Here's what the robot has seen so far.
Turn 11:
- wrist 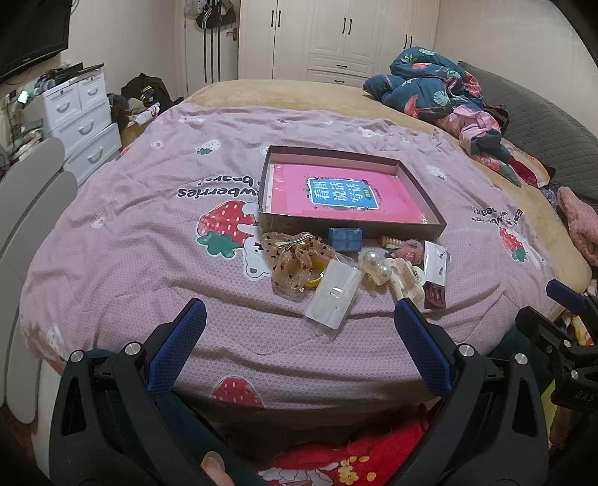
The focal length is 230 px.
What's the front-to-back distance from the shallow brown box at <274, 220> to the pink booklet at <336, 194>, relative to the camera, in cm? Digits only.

10.2

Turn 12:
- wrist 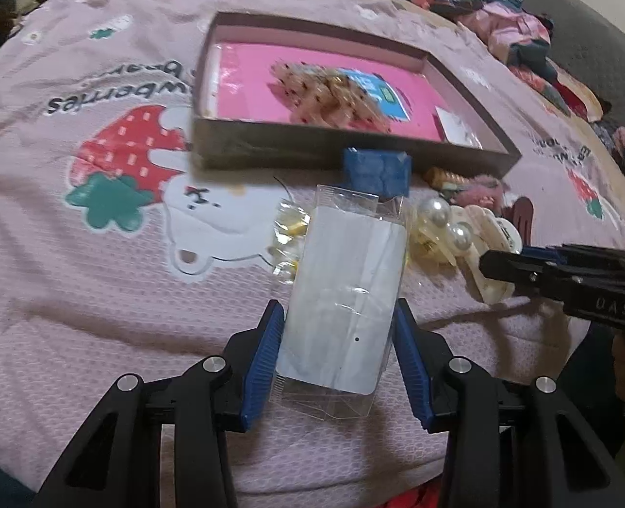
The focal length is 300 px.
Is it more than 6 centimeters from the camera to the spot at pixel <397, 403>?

Yes

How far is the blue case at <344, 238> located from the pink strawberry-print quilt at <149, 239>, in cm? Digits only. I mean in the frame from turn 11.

27.6

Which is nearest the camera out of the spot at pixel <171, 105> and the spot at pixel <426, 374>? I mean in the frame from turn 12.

spot at pixel <426, 374>

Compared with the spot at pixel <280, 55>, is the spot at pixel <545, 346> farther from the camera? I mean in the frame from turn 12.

No

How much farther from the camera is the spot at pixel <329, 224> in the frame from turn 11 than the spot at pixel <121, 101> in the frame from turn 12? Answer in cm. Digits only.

12.2

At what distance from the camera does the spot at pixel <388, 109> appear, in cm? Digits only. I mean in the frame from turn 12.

27.2

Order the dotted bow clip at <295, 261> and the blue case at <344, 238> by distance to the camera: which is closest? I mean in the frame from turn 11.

dotted bow clip

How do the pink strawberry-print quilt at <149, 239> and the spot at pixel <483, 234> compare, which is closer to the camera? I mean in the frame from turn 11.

pink strawberry-print quilt at <149, 239>

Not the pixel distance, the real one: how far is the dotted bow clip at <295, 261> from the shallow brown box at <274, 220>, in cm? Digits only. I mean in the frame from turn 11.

7.6

